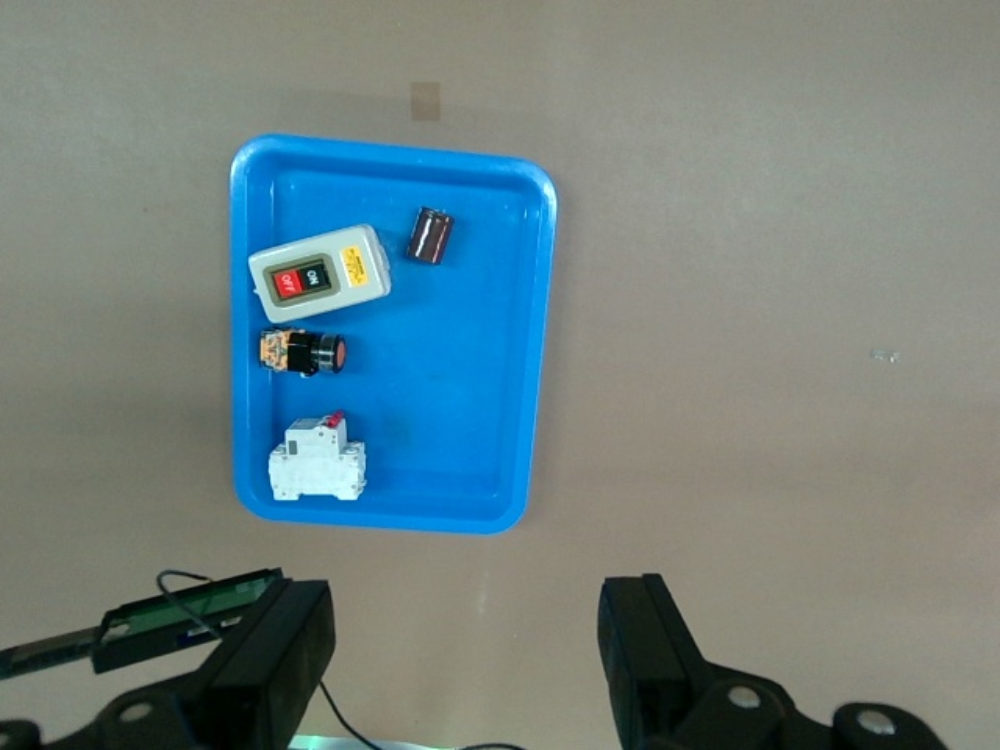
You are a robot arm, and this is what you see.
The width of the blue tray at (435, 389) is 26.1 centimeters.
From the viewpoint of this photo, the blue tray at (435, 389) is 55.9 centimeters away.
